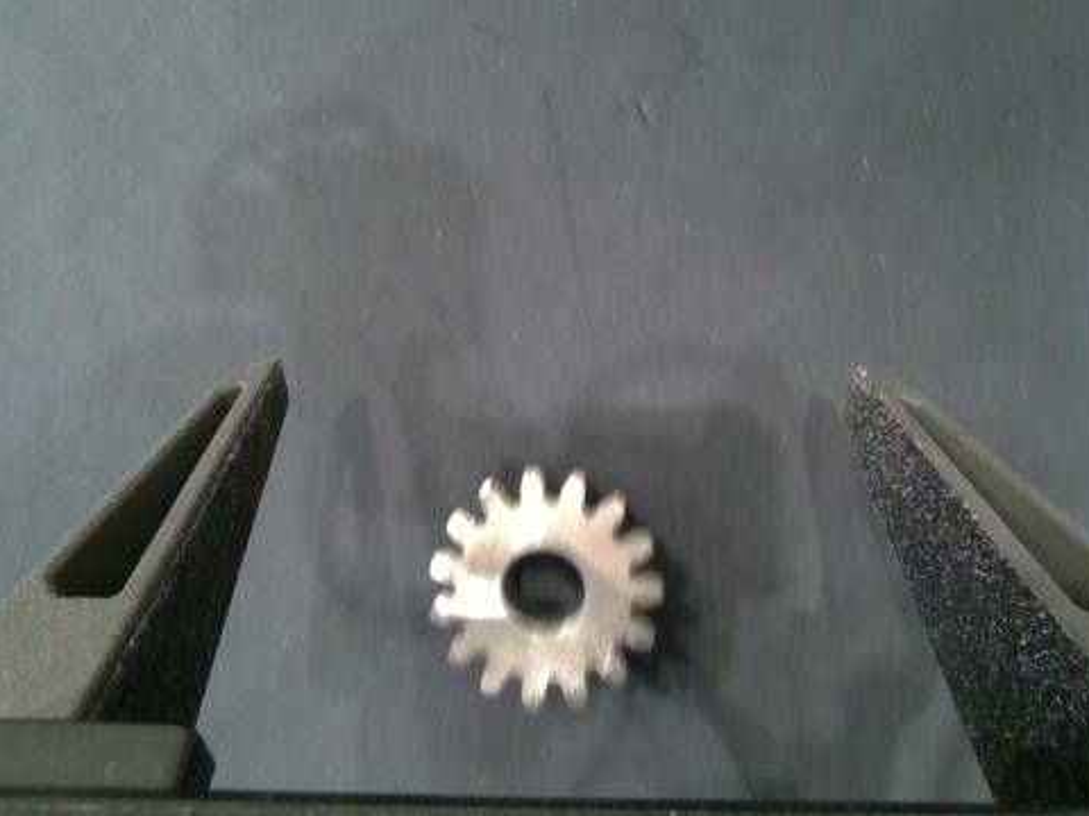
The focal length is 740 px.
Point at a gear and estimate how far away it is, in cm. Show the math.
Location: (541, 533)
Edge pixels: (541, 472), (552, 682)
Size in the image = sqrt((552 - 541)^2 + (682 - 472)^2) = 210 px
True size ≈ 3.7 cm
Distance from the camera = focal length * true size / size in the image = 740 * 3.7 / 210 = 13.0 cm
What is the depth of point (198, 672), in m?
0.089
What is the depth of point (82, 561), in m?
0.082
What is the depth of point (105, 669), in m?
0.068
